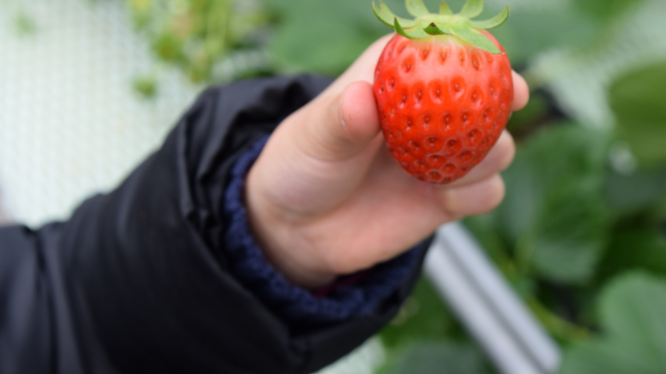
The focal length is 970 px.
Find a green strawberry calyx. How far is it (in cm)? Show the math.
Pixel: (443, 21)
Opposite edges: (374, 12), (504, 22)
Size in the image = sqrt((504 - 374)**2 + (22 - 12)**2) = 130 px
True size ~ 3.6 cm
Depth = focal length * true size / size in the image = 970 * 3.6 / 130 = 26.9 cm
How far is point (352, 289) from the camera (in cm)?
32.8
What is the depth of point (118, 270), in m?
0.333
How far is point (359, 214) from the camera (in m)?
0.322
